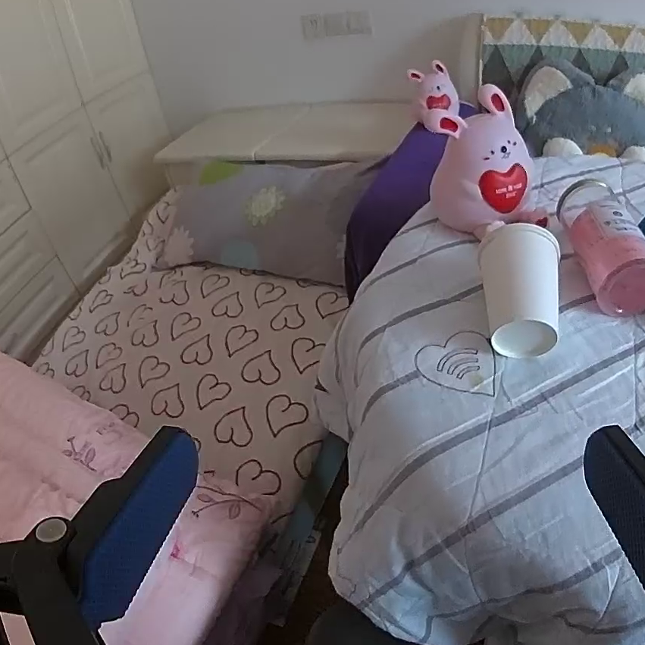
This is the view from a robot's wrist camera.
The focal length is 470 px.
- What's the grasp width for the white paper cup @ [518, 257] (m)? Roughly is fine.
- Around 0.06 metres, I'd say.
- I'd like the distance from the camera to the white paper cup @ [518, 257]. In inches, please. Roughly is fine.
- 14 inches from the camera.
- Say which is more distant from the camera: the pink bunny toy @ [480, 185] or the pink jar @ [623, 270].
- Probably the pink bunny toy.
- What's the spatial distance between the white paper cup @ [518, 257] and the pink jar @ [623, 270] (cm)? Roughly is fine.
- Somewhere around 9 centimetres.
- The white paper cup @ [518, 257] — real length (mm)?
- It measures roughly 108 millimetres.
